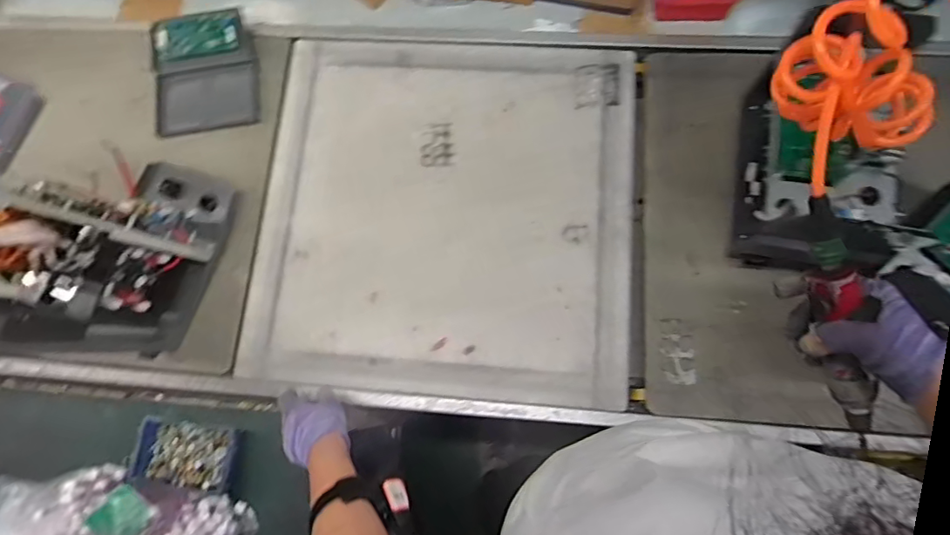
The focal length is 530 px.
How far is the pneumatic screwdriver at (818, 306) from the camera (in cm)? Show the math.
Opposite edges: (810, 197), (865, 448)
Physical size across the view ≈ 23.9 cm
Size in the image = √((865 - 810)² + (448 - 197)²) = 257 px
Depth = focal length · physical size / size in the image = 530 · 23.9 / 257 = 49.3 cm
